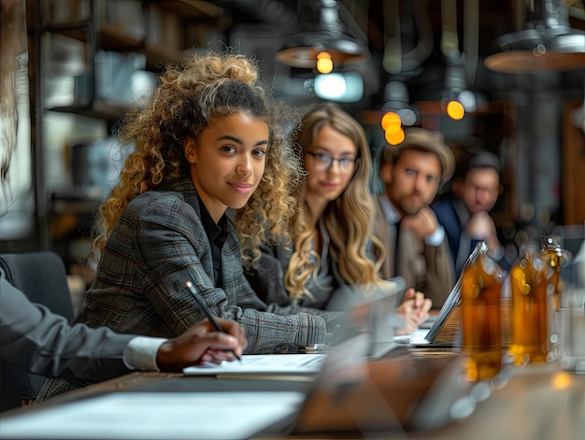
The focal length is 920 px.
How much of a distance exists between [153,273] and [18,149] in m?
2.34

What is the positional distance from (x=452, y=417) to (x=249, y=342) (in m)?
0.93

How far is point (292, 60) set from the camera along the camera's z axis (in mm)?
4391

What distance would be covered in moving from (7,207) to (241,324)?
1.21m

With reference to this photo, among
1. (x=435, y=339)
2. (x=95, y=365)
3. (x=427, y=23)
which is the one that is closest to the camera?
(x=95, y=365)

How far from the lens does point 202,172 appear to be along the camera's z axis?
2307mm

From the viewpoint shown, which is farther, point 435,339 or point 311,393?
point 435,339

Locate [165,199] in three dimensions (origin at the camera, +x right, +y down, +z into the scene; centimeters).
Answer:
(-30, -5, 216)

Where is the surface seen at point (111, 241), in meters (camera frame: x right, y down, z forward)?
(-0.43, 0.05, 2.17)

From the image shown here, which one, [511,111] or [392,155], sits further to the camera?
[511,111]

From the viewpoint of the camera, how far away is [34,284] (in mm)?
2424

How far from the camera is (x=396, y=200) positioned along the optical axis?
4.59m

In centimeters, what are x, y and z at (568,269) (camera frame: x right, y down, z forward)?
(58, 10, 194)

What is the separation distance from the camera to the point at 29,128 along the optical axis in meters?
4.28

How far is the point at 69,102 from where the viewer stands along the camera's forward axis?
207 inches

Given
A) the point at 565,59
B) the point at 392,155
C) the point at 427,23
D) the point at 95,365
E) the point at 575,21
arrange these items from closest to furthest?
1. the point at 95,365
2. the point at 565,59
3. the point at 392,155
4. the point at 575,21
5. the point at 427,23

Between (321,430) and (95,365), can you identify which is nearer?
(321,430)

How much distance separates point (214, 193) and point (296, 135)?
2.61 feet

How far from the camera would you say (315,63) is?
4559mm

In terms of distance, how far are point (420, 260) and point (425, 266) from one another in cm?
5

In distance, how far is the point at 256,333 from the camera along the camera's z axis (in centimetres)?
204

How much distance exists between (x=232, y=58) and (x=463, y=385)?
1.49 meters

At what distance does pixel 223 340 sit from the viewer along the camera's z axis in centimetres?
163
